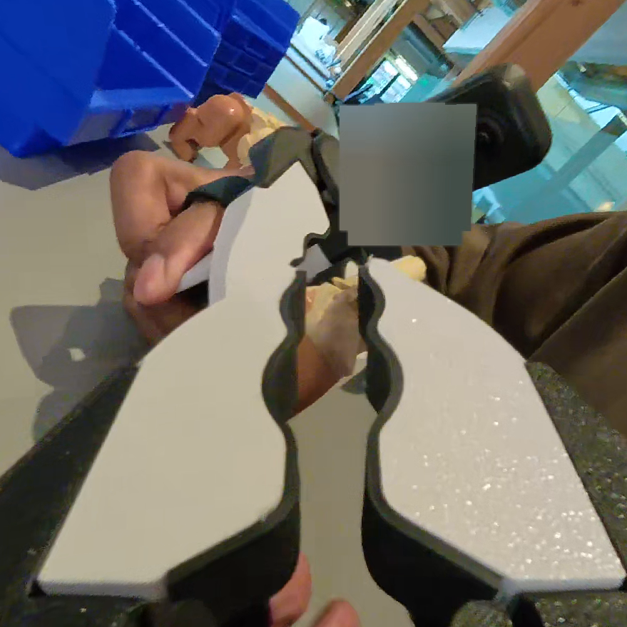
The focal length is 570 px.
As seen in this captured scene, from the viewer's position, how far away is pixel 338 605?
0.24 meters

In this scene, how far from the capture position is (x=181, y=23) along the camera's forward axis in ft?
1.53

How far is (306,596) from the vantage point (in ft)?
0.73

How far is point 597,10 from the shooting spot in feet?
5.27

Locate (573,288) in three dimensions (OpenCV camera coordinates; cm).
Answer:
(18.8, -1.7, 40.3)

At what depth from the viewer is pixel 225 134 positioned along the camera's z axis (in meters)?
0.50

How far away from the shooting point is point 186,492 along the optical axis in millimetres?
75

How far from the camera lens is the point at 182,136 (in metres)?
0.51

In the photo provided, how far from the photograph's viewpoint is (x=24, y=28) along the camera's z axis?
0.29 metres

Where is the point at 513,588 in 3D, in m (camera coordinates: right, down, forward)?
(0.022, 0.030, 0.062)

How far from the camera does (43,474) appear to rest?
0.08 m

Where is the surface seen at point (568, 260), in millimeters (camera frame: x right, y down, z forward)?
(190, -38, 415)
